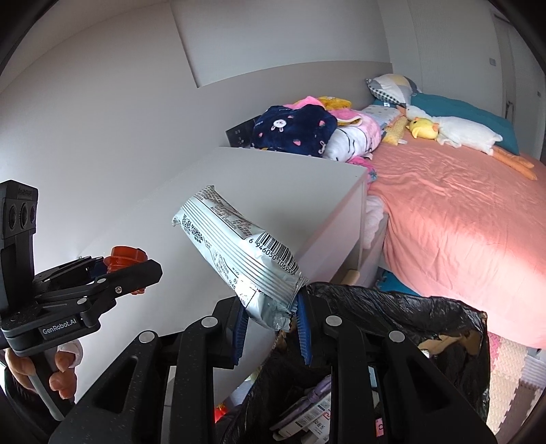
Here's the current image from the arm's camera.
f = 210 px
does the white snack wrapper at (x=239, y=246) exceed 3 in in distance from the camera
True or false? true
Estimate how far from the lens the black trash bag at (x=409, y=307) is. 9.6 in
Which has more distance from the camera: the point at (x=193, y=282) or the point at (x=324, y=288)? the point at (x=324, y=288)
Judging from the image, how far is the white snack wrapper at (x=239, y=246) from the black trash bag at (x=409, y=307)? 11.0 in
Could you estimate how far the point at (x=357, y=314) is from the camera? 11.3 in
Identify the one closer to the camera: the point at (x=203, y=199) or the point at (x=343, y=80). the point at (x=203, y=199)
i need the depth for the point at (x=265, y=296) 3.5 in
